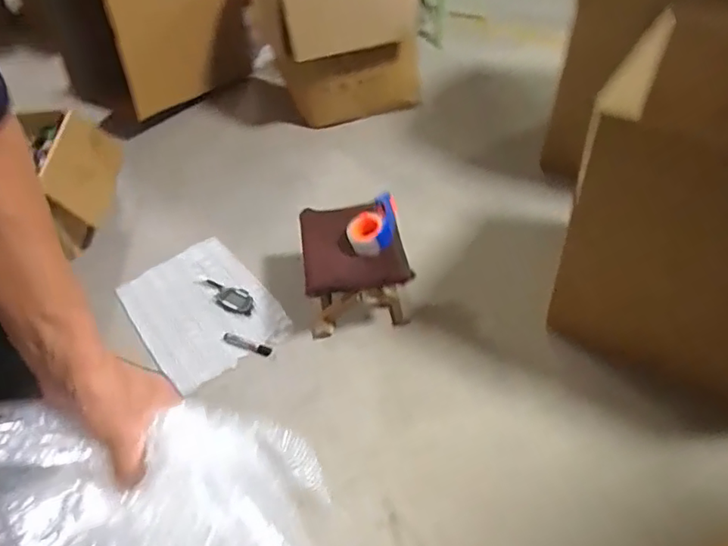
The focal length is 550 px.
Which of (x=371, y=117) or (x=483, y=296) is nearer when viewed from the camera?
(x=483, y=296)

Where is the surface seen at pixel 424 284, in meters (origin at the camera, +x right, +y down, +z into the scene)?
(0.175, 0.034, 1.585)

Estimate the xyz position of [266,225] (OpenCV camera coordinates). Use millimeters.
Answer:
(-375, -182, 2130)

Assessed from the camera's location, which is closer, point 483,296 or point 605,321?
point 605,321

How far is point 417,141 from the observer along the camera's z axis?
215.0cm

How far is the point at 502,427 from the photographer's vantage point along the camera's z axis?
128.3 centimetres

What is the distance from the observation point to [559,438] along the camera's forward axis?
123.2 cm

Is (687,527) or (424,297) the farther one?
(424,297)

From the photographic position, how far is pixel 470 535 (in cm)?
118.1

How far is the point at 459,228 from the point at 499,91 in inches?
26.42

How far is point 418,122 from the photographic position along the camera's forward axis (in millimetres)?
2154

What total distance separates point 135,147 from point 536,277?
5.235 ft

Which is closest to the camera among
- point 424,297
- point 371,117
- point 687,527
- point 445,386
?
point 687,527

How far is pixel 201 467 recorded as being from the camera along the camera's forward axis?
0.455 m

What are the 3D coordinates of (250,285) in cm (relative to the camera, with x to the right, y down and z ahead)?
(-31.6, 3.5, 154.3)

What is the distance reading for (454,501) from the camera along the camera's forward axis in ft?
4.029

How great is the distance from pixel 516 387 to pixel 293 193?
4.041 feet

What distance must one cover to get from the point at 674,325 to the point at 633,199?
277mm

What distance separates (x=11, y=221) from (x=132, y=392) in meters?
0.162

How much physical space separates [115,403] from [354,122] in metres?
1.846

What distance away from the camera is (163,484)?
44.0 cm

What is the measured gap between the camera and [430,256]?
164.6 cm

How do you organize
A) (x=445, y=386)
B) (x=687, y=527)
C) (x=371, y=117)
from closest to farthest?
(x=687, y=527)
(x=445, y=386)
(x=371, y=117)
